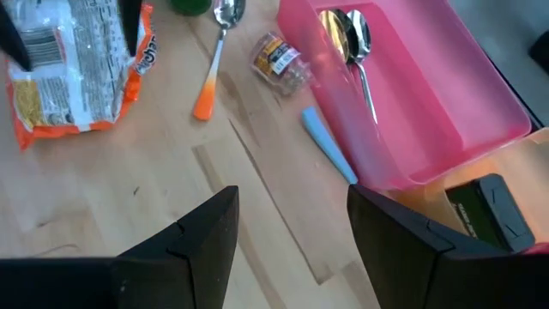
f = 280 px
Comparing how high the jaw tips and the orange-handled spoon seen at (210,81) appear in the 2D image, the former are lower.
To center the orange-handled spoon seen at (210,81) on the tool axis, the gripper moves 72 mm left and 24 mm up.
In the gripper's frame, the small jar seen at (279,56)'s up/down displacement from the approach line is 48 mm up.
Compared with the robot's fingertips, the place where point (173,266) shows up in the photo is lower.
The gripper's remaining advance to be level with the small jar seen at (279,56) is 180 mm.
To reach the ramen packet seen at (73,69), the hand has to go left.
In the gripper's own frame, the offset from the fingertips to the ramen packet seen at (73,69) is 162 mm left, 41 mm up and 122 mm forward.
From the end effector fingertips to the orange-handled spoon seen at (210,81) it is 199 mm.
